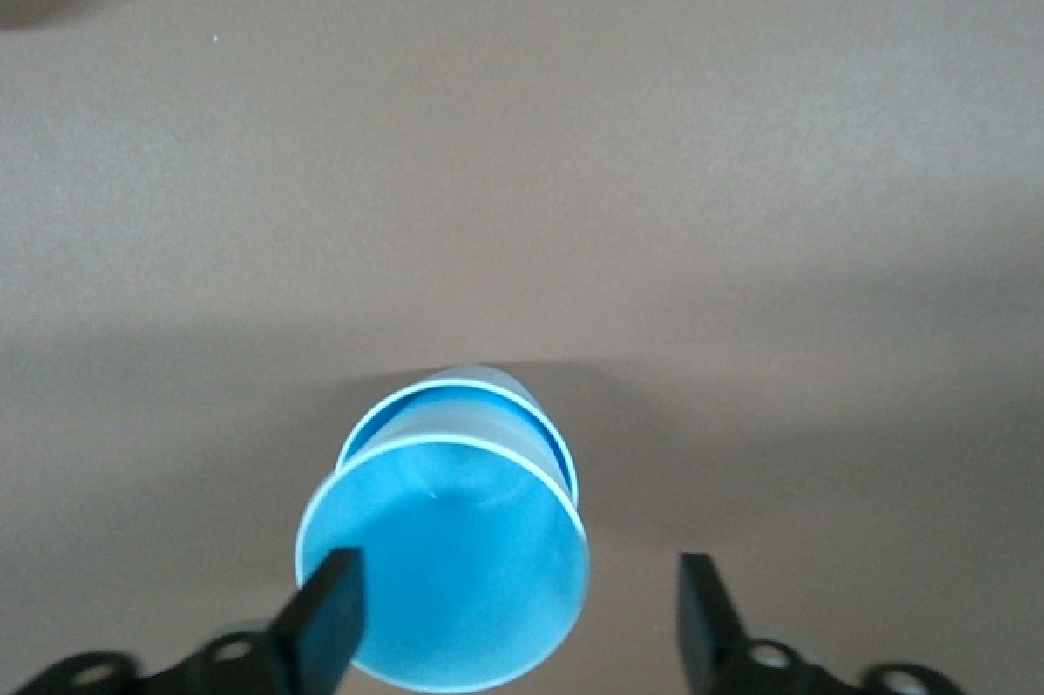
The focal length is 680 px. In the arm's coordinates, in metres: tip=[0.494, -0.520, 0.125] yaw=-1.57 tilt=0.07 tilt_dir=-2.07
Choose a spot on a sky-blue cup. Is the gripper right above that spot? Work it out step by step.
Sky-blue cup: pixel (450, 486)
Where the gripper would land: (520, 469)
Gap right in the image ≈ -0.029 m
Gap up in the image ≈ -0.007 m
Image right, in the arm's axes = (cos(yaw), sin(yaw)) = (cos(-1.57), sin(-1.57)) = (0.001, -1.000)
Image up, in the arm's axes = (-sin(yaw), cos(yaw)) = (1.000, 0.001)
Move = gap right × image right + gap up × image up = -0.029 × (0.001, -1.000) + (-0.007) × (1.000, 0.001) = (-0.007, 0.029) m
Target = tip + move = (0.494, -0.520) + (-0.007, 0.029) = (0.487, -0.491) m
Length of the move = √((-0.007)² + 0.029²) = 0.030 m
Lined up (within 0.02 m)? 0.030 ≥ 0.02, so no
